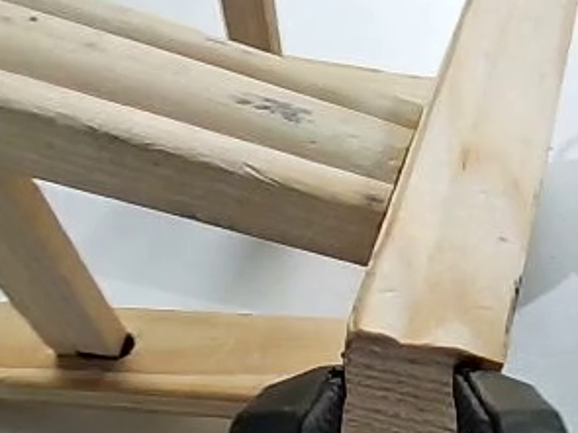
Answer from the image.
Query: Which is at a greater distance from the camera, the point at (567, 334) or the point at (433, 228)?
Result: the point at (567, 334)
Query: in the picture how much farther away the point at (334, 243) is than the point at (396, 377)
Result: 0.9 in
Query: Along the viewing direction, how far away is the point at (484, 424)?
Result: 2.7 in
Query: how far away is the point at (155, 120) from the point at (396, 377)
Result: 2.6 in
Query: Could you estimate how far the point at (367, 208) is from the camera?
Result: 4.4 in
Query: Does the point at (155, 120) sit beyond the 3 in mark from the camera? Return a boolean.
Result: true
